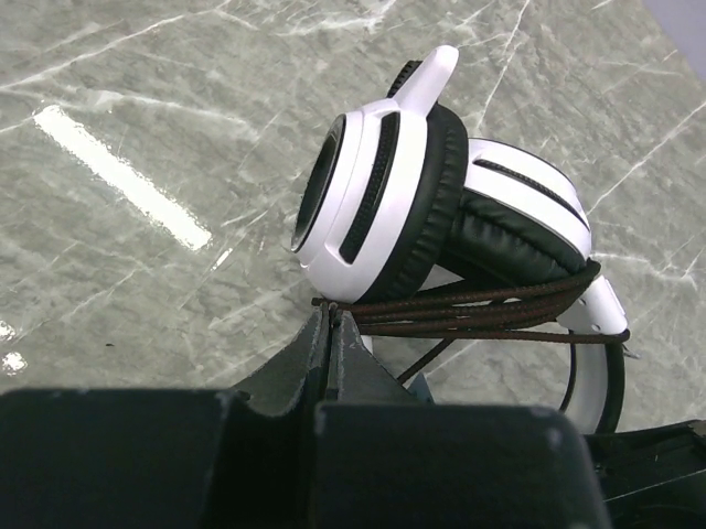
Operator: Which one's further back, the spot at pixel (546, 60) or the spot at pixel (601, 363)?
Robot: spot at pixel (546, 60)
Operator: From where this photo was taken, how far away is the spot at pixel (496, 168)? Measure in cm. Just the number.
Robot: 17.8
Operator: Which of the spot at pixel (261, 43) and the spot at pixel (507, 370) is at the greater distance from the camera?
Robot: spot at pixel (507, 370)
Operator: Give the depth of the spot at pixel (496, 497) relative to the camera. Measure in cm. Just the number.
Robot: 2.9
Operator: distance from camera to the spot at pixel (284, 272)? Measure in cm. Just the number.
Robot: 28.4
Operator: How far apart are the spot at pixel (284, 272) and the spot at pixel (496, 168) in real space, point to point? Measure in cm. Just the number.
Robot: 15.5
